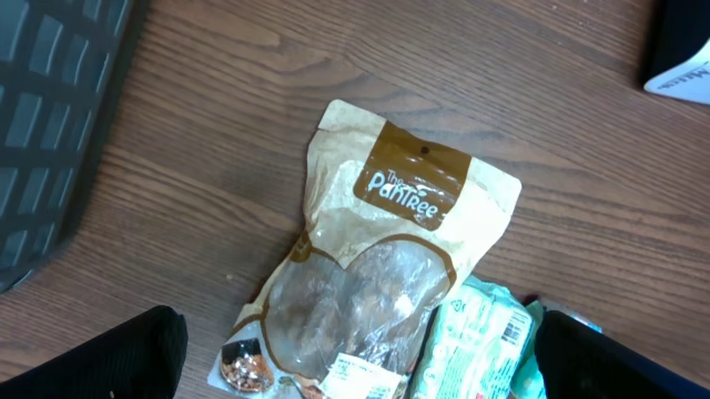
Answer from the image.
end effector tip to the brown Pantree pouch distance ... 164 mm
